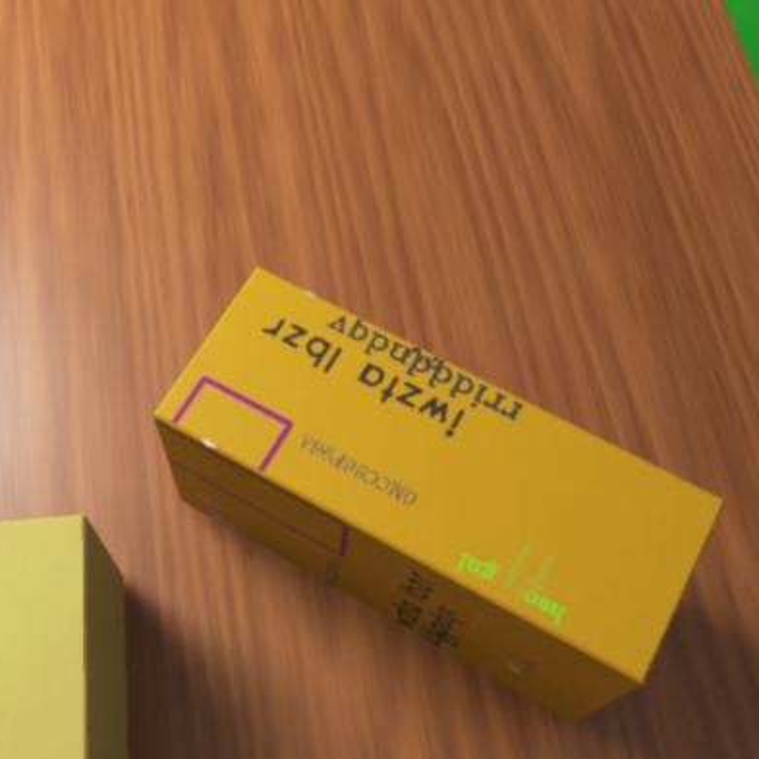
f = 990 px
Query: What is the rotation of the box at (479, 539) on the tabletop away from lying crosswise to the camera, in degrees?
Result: 28°
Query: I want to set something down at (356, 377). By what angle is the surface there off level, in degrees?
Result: 0°
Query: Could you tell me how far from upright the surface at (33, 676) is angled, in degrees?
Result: 90°
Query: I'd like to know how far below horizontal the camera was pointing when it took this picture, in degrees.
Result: 63°
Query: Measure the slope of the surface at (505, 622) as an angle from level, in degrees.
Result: 90°
